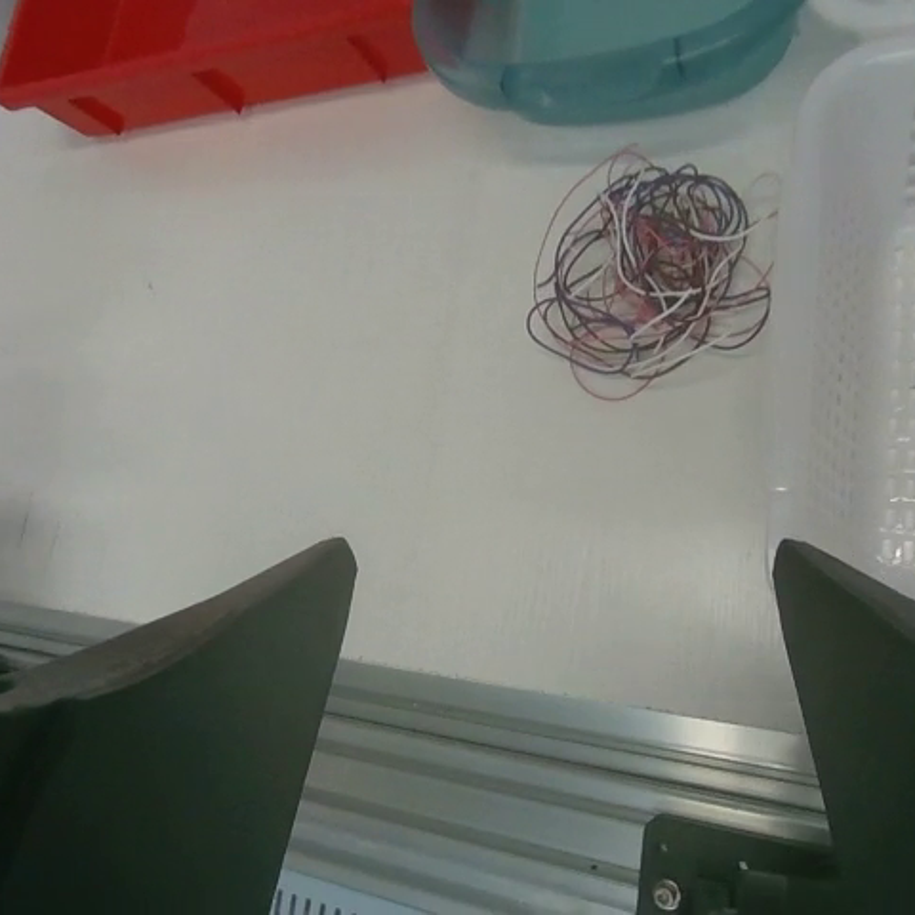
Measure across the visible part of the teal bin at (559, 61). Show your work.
Physical span ~ 20.5 cm
Edges: (427, 61), (776, 61)
Apparent span = 776 - 427 = 349 px
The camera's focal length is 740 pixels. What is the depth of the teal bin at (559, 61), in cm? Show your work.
Distance from the camera = focal length * physical span / apparent span = 740 * 20.5 / 349 = 43.5 cm
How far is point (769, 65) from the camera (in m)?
0.426
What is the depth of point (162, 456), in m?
0.574
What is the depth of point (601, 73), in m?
0.407
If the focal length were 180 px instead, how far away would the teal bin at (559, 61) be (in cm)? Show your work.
Distance from the camera = focal length * physical span / apparent span = 180 * 20.5 / 349 = 10.6 cm
